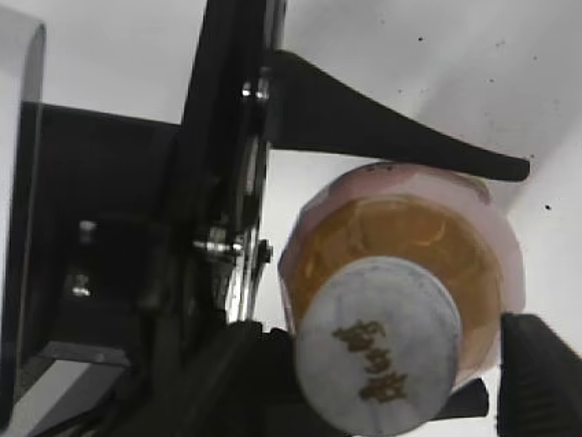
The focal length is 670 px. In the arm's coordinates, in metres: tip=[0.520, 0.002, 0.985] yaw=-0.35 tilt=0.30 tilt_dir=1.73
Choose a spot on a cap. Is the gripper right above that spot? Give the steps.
Cap: pixel (375, 348)
Where the gripper would land: (382, 369)
Gap right in the image ~ -0.001 m
Gap up in the image ~ 0.005 m
Image right, in the arm's axes = (cos(yaw), sin(yaw)) = (cos(-0.35), sin(-0.35)) = (0.939, -0.343)
Image up, in the arm's axes = (-sin(yaw), cos(yaw)) = (0.343, 0.939)
Move = gap right * image right + gap up * image up = -0.001 * (0.939, -0.343) + 0.005 * (0.343, 0.939) = (0.001, 0.005) m
Target = tip + move = (0.520, 0.002) + (0.001, 0.005) = (0.521, 0.007) m
Distance to move = sqrt(0.001**2 + 0.005**2) = 0.005 m
Lined up (within 0.02 m)? 0.005 < 0.02, so yes
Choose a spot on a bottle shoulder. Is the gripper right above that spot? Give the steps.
Bottle shoulder: pixel (413, 232)
Where the gripper would land: (382, 369)
Gap right in the image ~ 0.003 m
Gap up in the image ~ 0.019 m
Image right, in the arm's axes = (cos(yaw), sin(yaw)) = (cos(-0.35), sin(-0.35)) = (0.939, -0.343)
Image up, in the arm's axes = (-sin(yaw), cos(yaw)) = (0.343, 0.939)
Move = gap right * image right + gap up * image up = 0.003 * (0.939, -0.343) + 0.019 * (0.343, 0.939) = (0.009, 0.017) m
Target = tip + move = (0.520, 0.002) + (0.009, 0.017) = (0.529, 0.019) m
Distance to move = sqrt(0.009**2 + 0.017**2) = 0.019 m
Lined up (within 0.02 m)? 0.019 < 0.02, so yes
